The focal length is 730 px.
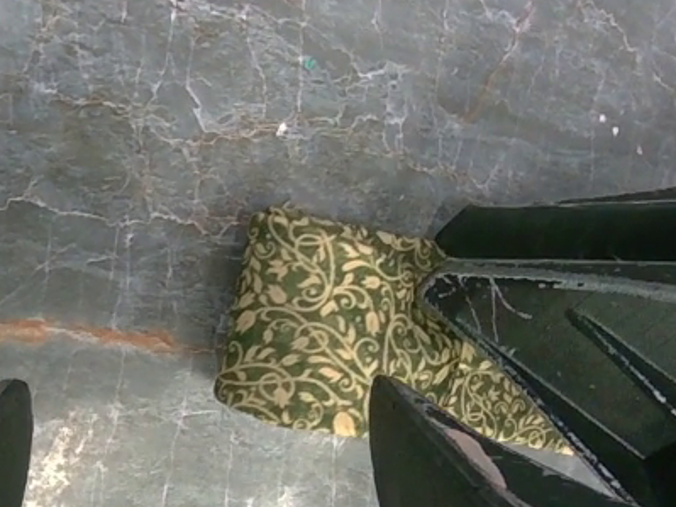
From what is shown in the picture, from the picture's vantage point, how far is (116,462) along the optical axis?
182mm

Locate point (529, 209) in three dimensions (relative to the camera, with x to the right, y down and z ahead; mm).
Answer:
(49, -11, 208)

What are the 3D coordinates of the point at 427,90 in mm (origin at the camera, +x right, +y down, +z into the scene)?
(24, -46, 219)

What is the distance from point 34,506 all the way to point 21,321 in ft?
0.16

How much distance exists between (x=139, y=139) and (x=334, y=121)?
0.181 ft

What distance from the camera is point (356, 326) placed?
0.18m

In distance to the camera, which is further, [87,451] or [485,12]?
[485,12]

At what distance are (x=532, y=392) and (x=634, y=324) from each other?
0.03 m

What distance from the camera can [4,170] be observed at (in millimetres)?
159

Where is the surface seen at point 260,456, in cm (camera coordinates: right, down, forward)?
(-2.2, 5.8, 20.5)

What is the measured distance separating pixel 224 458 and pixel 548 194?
5.19 inches

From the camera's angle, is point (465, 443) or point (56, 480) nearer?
point (465, 443)

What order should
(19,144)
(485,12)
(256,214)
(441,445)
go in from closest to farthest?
1. (441,445)
2. (19,144)
3. (256,214)
4. (485,12)

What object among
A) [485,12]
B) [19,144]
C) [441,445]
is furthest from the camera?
[485,12]

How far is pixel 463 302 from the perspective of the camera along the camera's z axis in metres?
0.19

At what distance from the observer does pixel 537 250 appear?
200 mm

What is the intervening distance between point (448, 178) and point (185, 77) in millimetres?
86

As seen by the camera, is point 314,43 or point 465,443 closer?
point 465,443

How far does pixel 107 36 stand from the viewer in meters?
0.17

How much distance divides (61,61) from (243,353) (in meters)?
0.08

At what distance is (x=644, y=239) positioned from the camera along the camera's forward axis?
197 mm

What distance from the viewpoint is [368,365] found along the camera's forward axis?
0.18m

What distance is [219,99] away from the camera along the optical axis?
0.18 metres
